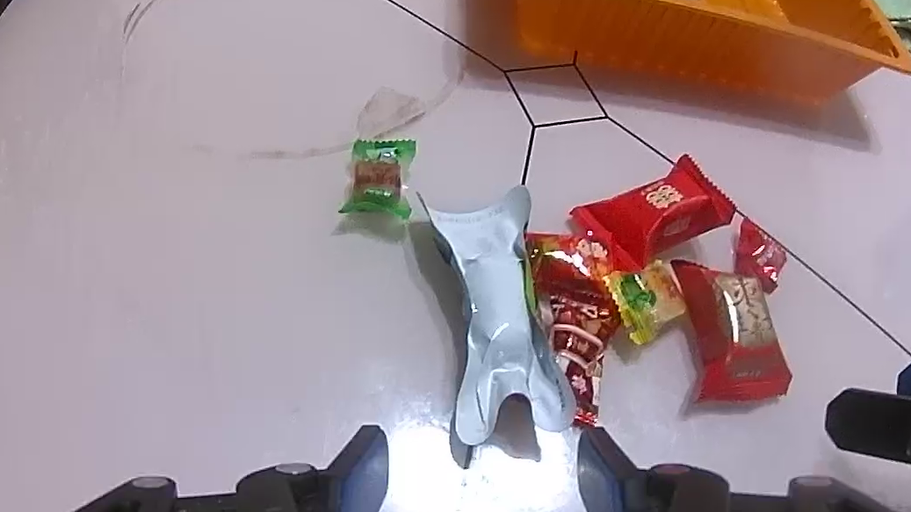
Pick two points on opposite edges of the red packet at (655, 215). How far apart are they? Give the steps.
Real span ≈ 3.1 cm
Edge pixels: (640, 186), (672, 246)
Apparent span = √((672 − 640)² + (246 − 186)²) = 68 px
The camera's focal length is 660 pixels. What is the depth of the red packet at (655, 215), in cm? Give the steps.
Depth = focal length × real span / apparent span = 660 × 3.1 / 68 = 30.1 cm
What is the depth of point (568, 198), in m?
0.318
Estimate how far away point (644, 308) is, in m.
0.267
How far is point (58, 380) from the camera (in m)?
0.228
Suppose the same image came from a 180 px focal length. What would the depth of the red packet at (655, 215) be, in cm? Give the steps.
Depth = focal length × real span / apparent span = 180 × 3.1 / 68 = 8.2 cm
